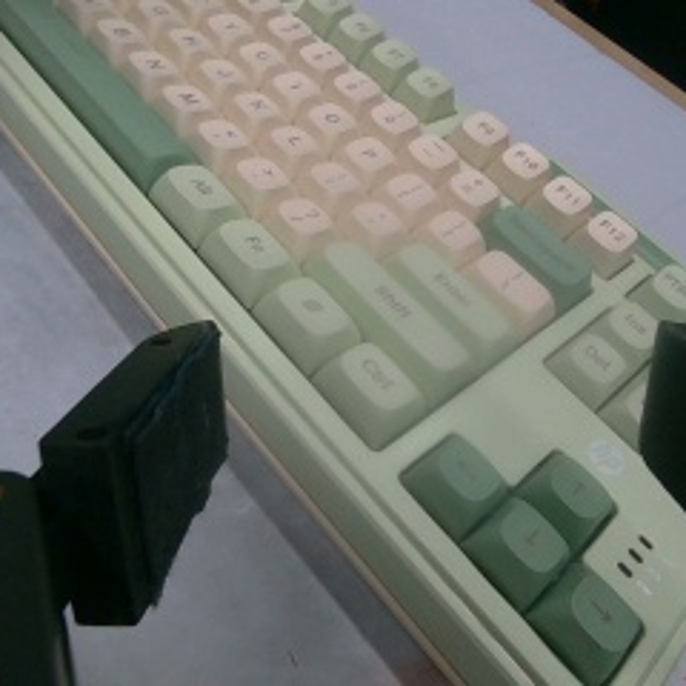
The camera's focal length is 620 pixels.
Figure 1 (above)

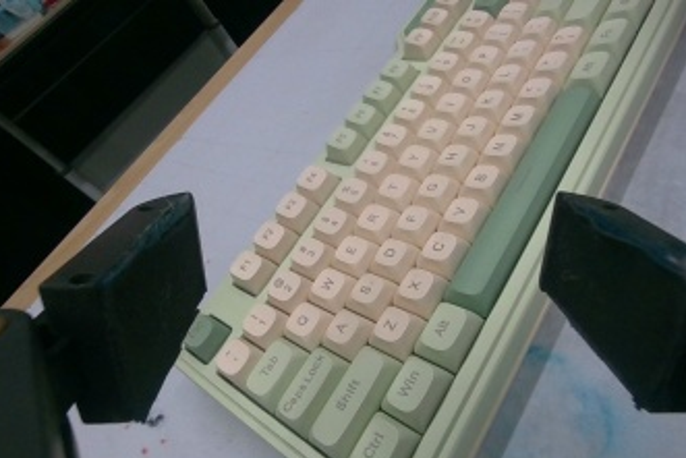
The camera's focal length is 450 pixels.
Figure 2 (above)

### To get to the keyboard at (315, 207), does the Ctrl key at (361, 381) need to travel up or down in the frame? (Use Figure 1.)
up

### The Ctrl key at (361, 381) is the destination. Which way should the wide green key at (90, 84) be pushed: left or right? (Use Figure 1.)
right

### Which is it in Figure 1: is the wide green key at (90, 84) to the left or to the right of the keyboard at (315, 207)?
left

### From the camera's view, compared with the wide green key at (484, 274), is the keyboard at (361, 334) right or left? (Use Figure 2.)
left

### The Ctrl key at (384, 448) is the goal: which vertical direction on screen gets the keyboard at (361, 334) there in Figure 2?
down

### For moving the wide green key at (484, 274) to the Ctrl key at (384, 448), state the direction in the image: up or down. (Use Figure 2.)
down

